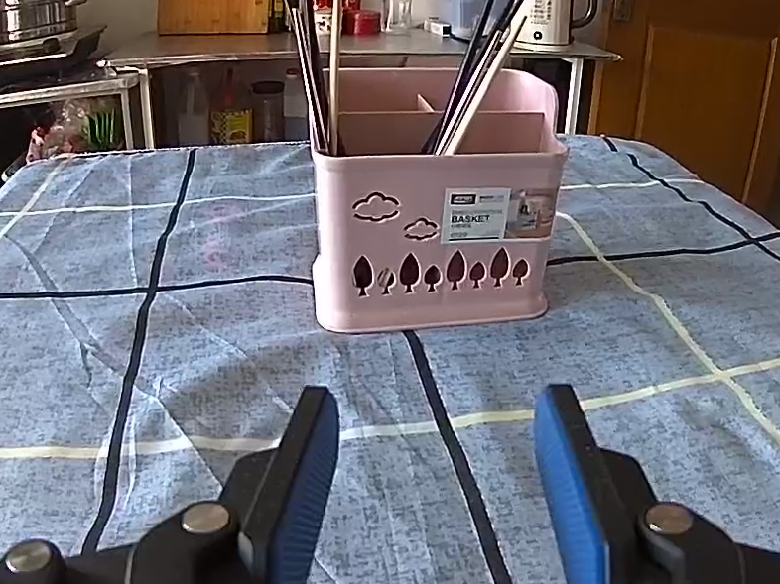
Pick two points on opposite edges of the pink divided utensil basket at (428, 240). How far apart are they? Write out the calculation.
True span ≈ 13.8 cm
Opposite edges: (315, 199), (555, 201)
Apparent span = √((555 - 315)² + (201 - 199)²) = 240 px
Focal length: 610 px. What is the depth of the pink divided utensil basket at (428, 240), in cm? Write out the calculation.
Depth = focal length × true span / apparent span = 610 × 13.8 / 240 = 35.1 cm
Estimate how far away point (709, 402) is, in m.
0.305
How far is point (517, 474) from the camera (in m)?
0.260
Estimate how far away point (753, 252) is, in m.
0.474
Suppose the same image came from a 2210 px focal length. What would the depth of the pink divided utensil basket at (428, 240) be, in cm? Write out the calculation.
Depth = focal length × true span / apparent span = 2210 × 13.8 / 240 = 127.1 cm
